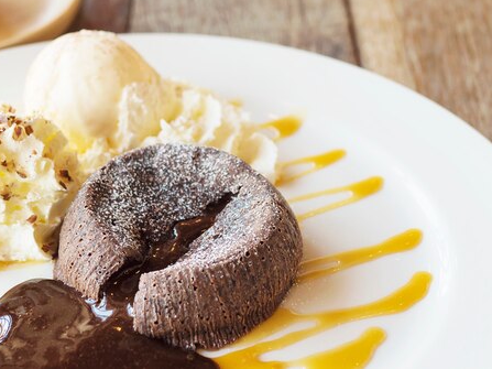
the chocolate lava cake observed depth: 368 millimetres.
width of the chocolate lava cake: 71 millimetres.
